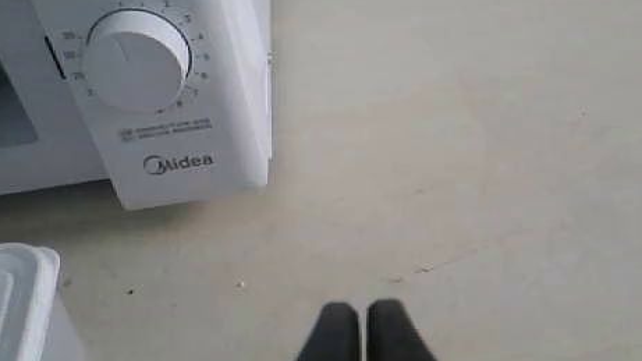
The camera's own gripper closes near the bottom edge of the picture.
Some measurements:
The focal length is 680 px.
- TCP lateral offset to the white plastic container seen at (2, 358): Left: 13.8 cm.
- Wrist image vertical direction from the gripper's centerline for the white plastic container seen at (2, 358): Down.
- forward distance from the fingertips along the gripper's pointing direction to the white plastic container seen at (2, 358): 12.5 cm.
